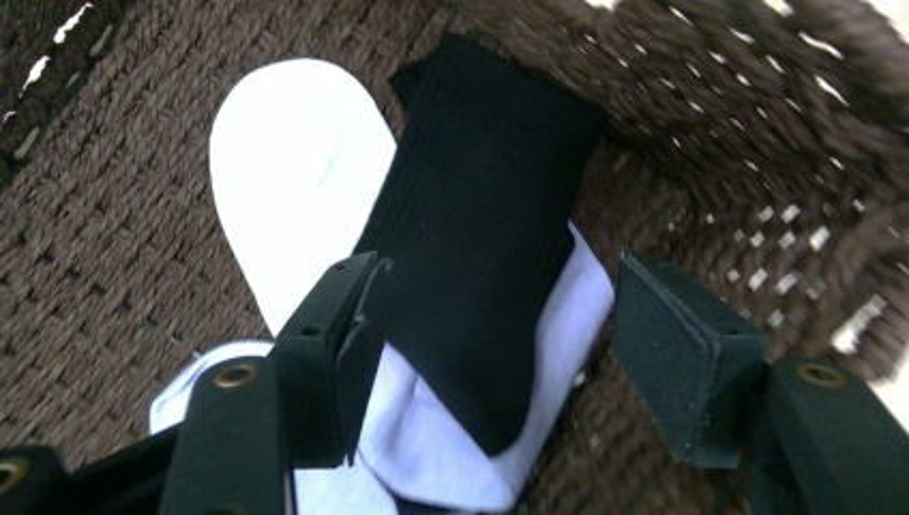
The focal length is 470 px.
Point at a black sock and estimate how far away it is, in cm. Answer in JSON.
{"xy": [468, 219], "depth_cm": 17.7}
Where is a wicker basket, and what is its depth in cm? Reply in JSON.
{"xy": [747, 183], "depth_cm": 16.2}
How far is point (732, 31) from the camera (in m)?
0.11
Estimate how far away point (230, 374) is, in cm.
6.7
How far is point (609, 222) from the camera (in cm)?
20.8
